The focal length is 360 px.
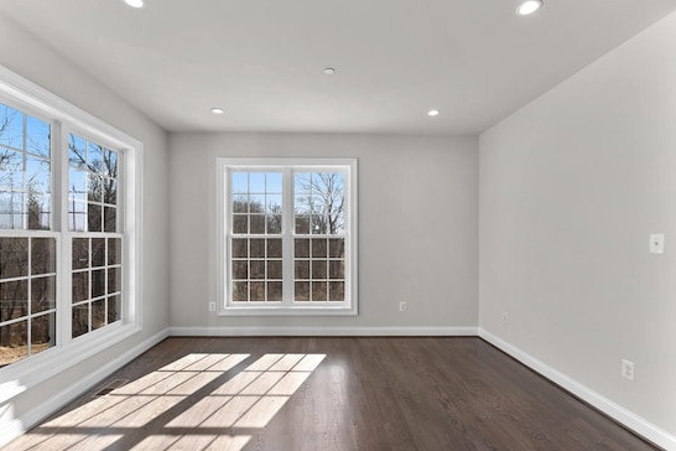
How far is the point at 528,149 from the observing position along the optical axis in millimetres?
3690

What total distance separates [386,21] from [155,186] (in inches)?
124

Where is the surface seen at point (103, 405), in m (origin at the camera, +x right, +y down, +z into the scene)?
(-1.76, 1.35, 2.53)

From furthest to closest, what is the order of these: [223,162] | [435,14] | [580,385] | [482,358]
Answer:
[223,162] > [482,358] > [580,385] > [435,14]

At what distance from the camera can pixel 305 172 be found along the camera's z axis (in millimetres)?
4711

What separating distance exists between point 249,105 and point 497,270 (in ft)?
10.9

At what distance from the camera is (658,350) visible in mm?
2261

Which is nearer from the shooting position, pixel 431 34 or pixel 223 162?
pixel 431 34

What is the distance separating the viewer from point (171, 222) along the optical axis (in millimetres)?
4422

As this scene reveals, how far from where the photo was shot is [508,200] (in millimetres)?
4035

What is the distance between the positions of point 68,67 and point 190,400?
2.69 meters

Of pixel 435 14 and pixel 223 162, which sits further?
pixel 223 162

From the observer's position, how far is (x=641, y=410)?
2351 mm

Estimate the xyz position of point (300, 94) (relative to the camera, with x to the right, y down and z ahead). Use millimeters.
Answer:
(-359, -1201, 3335)

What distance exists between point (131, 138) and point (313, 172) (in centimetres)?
213

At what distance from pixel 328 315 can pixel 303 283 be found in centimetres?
53

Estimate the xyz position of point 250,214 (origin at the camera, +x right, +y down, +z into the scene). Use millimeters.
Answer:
(-1159, -133, 4643)

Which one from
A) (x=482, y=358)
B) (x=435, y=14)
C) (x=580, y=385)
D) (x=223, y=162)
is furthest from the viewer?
(x=223, y=162)

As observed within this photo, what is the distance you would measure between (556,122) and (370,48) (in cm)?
185

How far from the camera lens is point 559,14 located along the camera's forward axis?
2.25 metres

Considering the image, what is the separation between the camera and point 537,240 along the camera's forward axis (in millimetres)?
3483

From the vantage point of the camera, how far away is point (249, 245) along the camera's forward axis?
4.61 metres
